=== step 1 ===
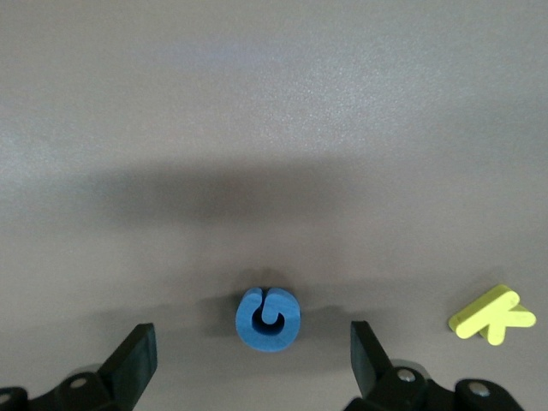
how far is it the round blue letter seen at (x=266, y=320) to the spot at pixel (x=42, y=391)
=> ~129 mm
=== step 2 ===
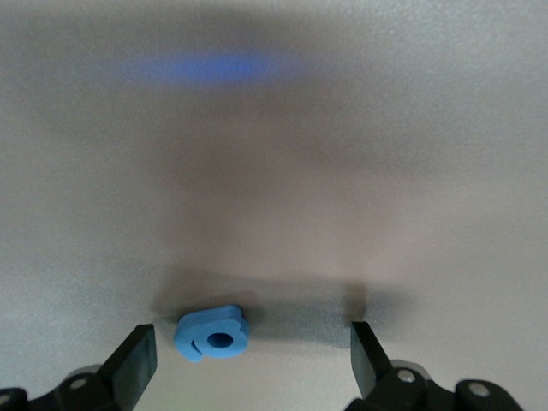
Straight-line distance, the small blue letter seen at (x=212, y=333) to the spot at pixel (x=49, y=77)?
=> They're about 107 mm apart.
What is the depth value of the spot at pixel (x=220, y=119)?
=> Roughly 102 mm.
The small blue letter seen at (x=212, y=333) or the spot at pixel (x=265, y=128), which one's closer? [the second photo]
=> The spot at pixel (x=265, y=128) is nearer the lens.
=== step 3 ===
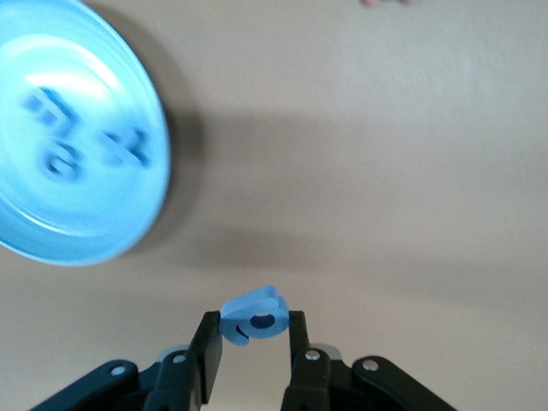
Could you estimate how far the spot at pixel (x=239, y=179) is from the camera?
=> Estimated at 251 mm.
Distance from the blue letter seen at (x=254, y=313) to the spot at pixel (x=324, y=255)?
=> Roughly 128 mm.
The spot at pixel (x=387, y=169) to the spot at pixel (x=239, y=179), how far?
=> Just about 108 mm.
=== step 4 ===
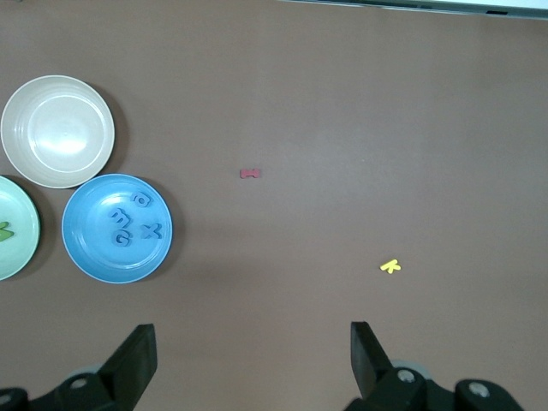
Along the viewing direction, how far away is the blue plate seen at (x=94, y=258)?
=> Its depth is about 607 mm.
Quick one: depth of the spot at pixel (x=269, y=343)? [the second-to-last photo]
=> Depth: 294 mm.
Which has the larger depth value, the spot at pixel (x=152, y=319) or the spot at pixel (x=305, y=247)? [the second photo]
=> Probably the spot at pixel (x=152, y=319).
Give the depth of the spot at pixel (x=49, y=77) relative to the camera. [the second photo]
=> The camera is 97 mm from the spot at pixel (x=49, y=77).
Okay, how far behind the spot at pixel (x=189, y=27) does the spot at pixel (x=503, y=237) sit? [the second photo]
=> Roughly 32 mm farther from the camera.
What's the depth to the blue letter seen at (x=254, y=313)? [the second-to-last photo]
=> Estimated at 143 mm.
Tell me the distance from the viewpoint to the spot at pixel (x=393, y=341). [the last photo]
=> Its depth is about 631 mm.
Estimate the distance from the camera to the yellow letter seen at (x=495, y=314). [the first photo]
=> Around 154 mm.
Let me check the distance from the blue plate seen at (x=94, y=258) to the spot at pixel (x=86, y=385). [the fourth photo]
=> It's about 576 mm.
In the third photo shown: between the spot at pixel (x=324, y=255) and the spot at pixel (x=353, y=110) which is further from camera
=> Farther: the spot at pixel (x=324, y=255)
